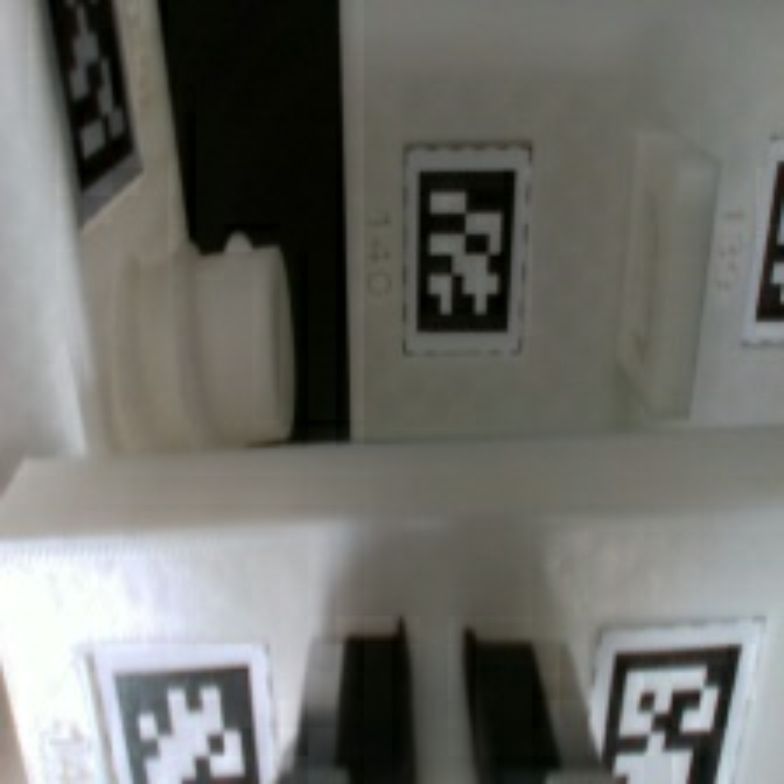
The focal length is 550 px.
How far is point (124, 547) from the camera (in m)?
0.072
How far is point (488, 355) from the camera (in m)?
0.120
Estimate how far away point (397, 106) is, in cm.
10.9
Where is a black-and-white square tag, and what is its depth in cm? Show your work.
Pixel: (467, 208)
Edges: (407, 250), (523, 250)
Size in pixels = 523 − 407 = 116 px
True size ≈ 2.4 cm
Depth = focal length × true size ÷ size in pixels = 550 × 2.4 ÷ 116 = 11.4 cm
